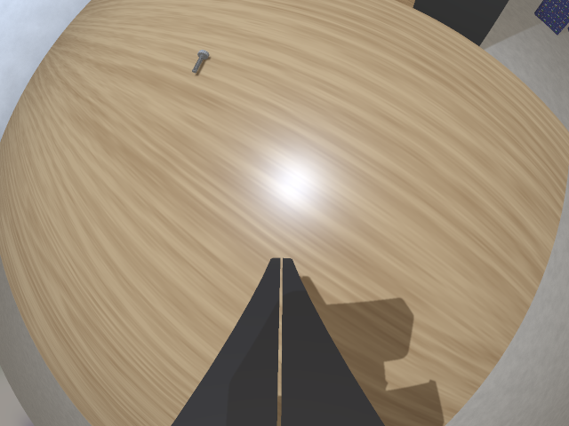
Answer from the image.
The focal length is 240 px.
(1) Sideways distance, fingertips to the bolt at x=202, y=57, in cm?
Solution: It comes to 8.0 cm to the left.
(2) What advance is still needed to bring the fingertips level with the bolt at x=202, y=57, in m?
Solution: About 0.134 m along the axis.
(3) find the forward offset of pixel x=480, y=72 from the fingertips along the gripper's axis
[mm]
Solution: 94 mm in the pointing direction.
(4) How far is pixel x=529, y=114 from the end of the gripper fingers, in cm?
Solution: Estimated at 29.5 cm.
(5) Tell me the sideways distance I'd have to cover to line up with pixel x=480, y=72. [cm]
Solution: Roughly 20.3 cm to the right for pixel x=480, y=72.
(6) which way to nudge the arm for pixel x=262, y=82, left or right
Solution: Left, judging by the image.
